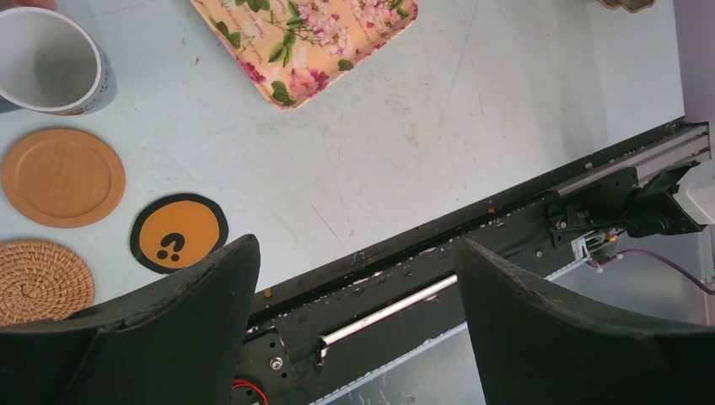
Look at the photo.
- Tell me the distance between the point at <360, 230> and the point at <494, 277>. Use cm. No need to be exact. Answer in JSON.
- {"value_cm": 33}
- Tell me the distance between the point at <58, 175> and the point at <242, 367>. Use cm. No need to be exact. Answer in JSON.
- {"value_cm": 26}
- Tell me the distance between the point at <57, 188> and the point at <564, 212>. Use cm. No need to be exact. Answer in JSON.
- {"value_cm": 62}
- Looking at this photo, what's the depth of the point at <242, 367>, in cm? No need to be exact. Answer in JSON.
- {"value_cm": 39}
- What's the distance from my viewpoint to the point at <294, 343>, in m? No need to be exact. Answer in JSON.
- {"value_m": 0.42}
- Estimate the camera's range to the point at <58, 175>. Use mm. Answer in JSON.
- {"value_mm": 321}
